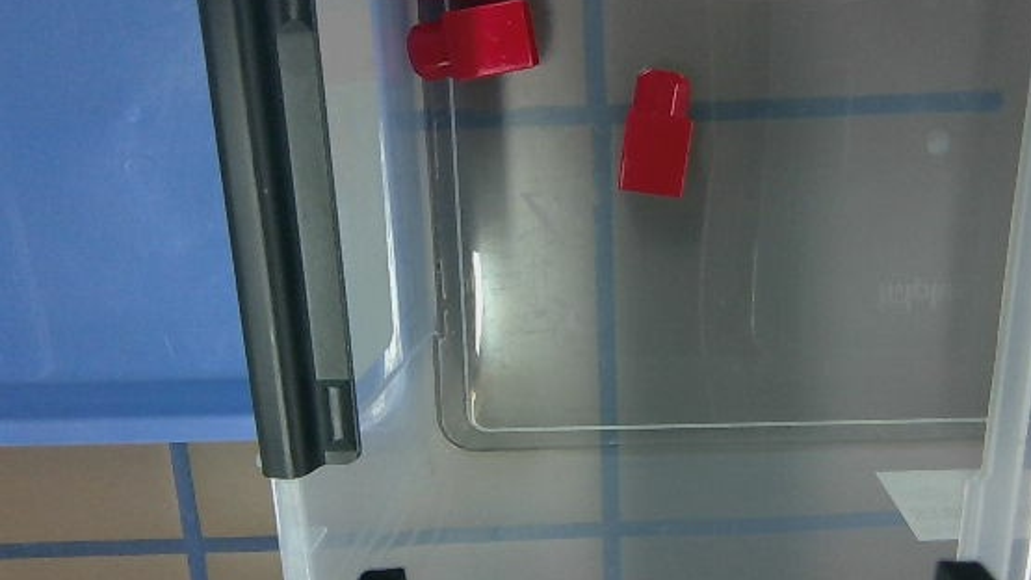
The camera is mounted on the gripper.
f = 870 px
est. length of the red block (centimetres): 5.9
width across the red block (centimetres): 3.2
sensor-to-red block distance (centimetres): 41.2
